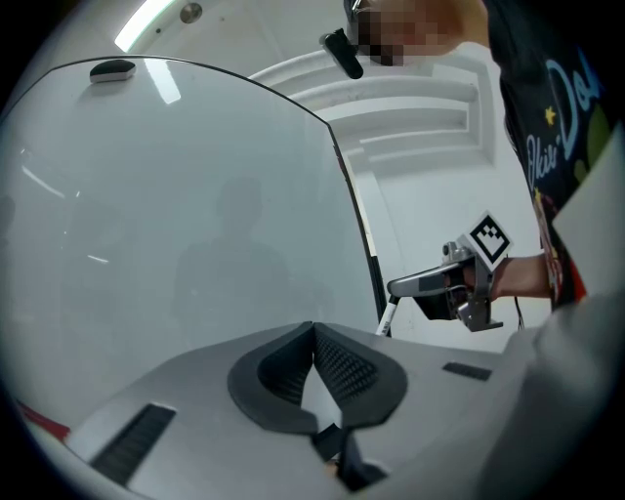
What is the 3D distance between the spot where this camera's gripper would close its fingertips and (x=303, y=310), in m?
0.110

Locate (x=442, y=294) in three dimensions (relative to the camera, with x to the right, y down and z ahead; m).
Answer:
(0.199, 0.069, 0.175)

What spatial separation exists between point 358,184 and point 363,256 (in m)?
0.533

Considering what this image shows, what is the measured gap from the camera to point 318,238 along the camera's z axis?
0.276 m

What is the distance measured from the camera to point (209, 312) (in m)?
0.136

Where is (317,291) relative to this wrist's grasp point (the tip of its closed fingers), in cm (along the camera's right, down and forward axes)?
(0.2, 1.7, 12.9)

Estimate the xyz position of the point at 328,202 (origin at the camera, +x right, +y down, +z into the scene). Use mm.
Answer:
(39, -108, 331)

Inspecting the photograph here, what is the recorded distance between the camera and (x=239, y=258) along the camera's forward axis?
0.176 meters

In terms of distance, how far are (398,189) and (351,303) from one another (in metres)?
0.713

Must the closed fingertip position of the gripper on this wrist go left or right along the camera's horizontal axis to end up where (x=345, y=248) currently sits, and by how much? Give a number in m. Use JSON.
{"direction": "right", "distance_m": 0.065}

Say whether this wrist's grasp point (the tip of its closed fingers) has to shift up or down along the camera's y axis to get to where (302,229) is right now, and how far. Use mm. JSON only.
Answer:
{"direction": "up", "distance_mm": 87}

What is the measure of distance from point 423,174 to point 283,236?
911 millimetres

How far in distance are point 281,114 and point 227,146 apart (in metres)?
0.253

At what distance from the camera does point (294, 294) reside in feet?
0.690

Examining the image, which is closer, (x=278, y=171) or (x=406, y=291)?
(x=406, y=291)

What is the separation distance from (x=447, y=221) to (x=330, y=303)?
78.6 centimetres

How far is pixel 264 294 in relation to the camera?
18.2 cm

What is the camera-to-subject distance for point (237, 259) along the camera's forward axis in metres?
0.174

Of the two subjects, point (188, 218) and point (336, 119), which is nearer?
point (188, 218)

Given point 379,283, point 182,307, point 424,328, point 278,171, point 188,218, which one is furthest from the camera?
point 424,328

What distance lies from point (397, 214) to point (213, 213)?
0.769m

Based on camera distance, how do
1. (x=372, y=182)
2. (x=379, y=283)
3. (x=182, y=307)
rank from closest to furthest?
(x=182, y=307) → (x=379, y=283) → (x=372, y=182)

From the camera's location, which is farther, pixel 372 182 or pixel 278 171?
pixel 372 182

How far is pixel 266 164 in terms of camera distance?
24.6cm

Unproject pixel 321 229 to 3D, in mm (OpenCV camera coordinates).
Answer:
(19, -38, 288)

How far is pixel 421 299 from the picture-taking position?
200 mm

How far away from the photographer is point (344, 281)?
0.286 metres
